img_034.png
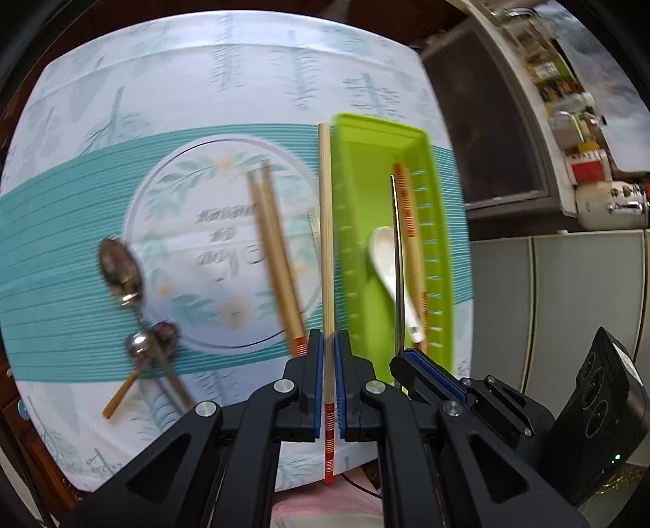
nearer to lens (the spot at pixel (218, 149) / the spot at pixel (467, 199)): spot at pixel (218, 149)
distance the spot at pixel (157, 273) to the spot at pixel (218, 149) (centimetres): 12
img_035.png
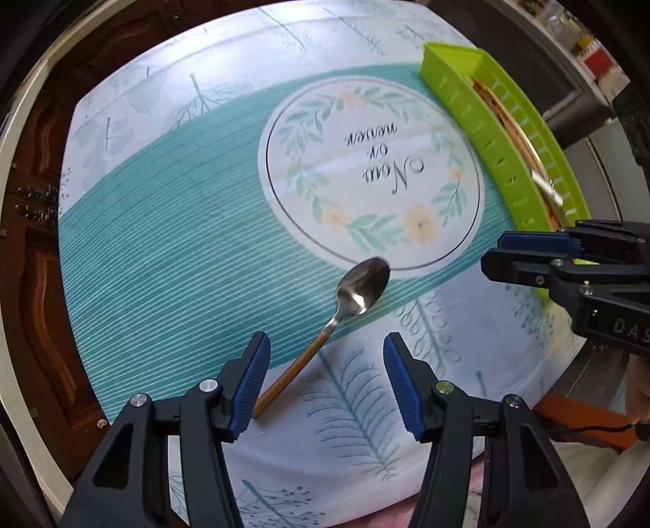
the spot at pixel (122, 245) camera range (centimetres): 17
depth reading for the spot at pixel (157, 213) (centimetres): 17
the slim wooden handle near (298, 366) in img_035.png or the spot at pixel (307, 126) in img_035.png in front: slim wooden handle near (298, 366) in img_035.png
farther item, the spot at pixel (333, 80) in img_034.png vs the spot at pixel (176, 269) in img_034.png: spot at pixel (333, 80) in img_034.png
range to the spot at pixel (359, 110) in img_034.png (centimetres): 24
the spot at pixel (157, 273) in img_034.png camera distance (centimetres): 18
